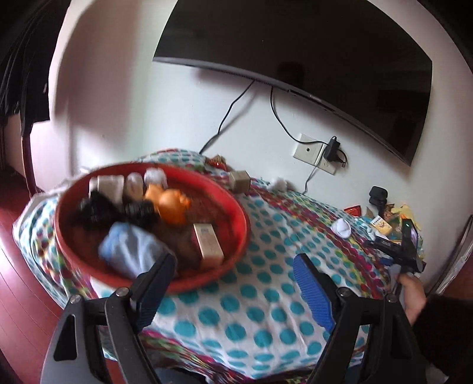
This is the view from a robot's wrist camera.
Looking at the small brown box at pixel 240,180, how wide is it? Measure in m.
0.051 m
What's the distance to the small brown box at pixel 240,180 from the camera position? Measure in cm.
44.5 cm
